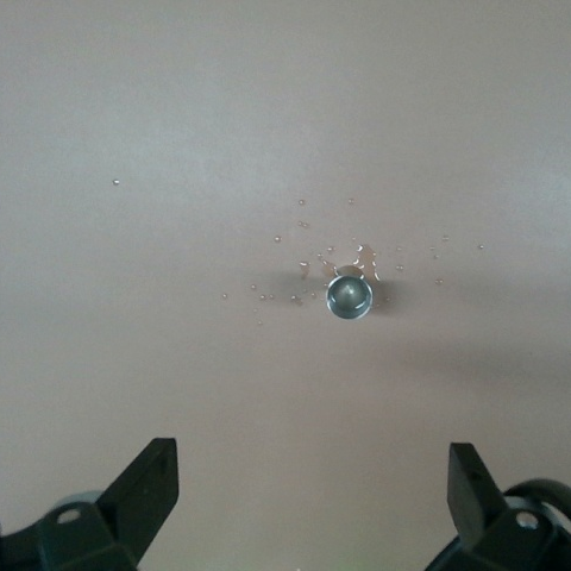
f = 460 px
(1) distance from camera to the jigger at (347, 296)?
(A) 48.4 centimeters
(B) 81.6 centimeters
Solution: (A)
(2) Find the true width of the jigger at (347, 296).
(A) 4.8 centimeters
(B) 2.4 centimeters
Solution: (A)
